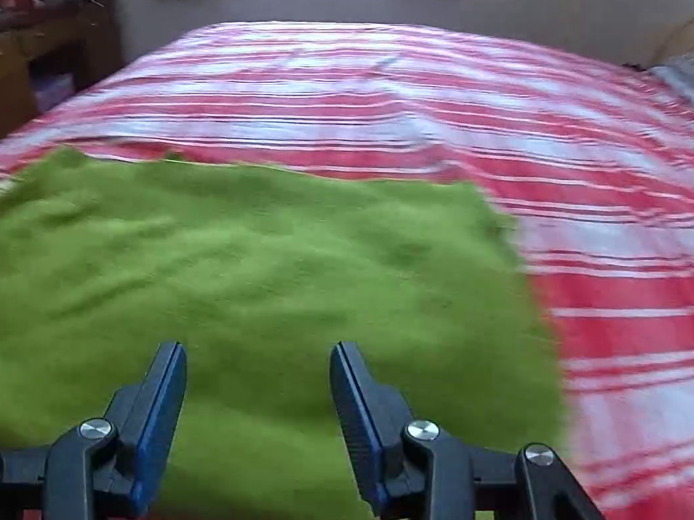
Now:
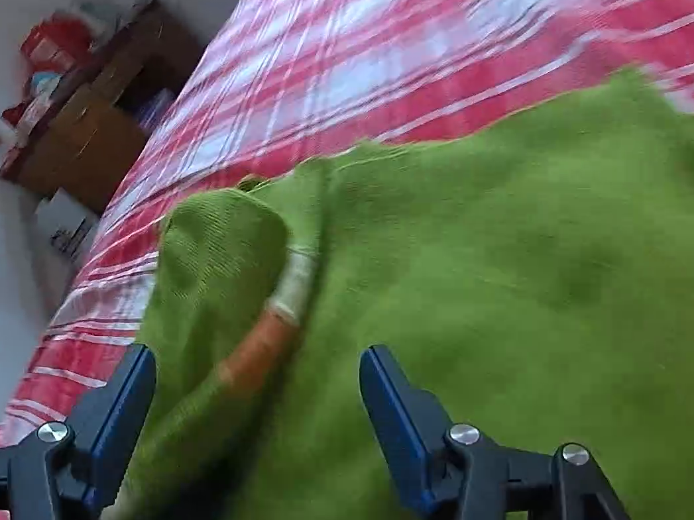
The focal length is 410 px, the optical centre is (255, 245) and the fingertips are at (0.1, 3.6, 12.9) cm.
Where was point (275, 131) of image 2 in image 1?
[203, 135]
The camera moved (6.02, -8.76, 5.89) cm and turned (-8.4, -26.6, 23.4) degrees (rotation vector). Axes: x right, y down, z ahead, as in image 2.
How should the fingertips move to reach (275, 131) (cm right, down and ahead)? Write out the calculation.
Match in image 1: (203, 135)
Lens distortion: small
Without the rotation = (203, 135) rotated by (8.4, 26.6, -23.4) degrees = (339, 57)
Parallax in y = 57 - 131 = -74 px
Pixels from centre = 57 - 245 = -188 px
Depth = (focal length * move down - pixels from centre * move ahead) / parallax = (410 * (-8.76) - (-188) * 5.89) / (-74) = (-3591.6 - (-1107.32)) / (-74) = -2484.28 / (-74) = 33.6 cm
Right of the camera ≈ 1.7 cm
Down from the camera ≈ -9.6 cm
From the fingertips = (right, down, depth) - fingertips = (1.7, -9.6, 33.6) - (0.1, 3.6, 12.9) = (1.6, -13.2, 20.7) cm
Between the fingers? no
